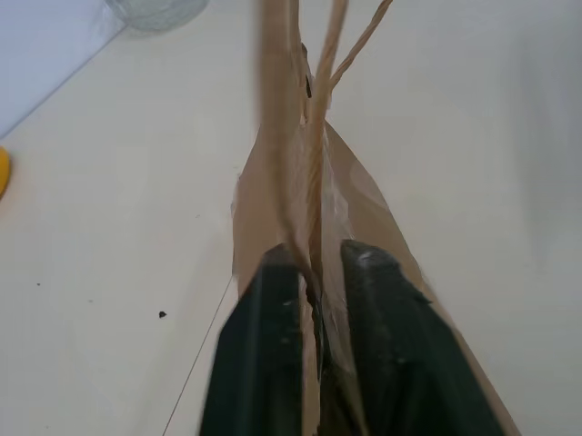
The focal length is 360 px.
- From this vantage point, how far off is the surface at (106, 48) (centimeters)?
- I'd estimate 56.8 cm.
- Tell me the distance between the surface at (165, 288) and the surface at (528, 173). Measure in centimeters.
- Looks like 26.0 cm.
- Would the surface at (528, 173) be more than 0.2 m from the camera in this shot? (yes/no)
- yes
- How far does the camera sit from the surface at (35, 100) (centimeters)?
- Its depth is about 49.9 cm.
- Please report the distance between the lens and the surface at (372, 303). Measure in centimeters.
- Estimated at 6.8 cm.
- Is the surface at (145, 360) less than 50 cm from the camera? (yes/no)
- yes
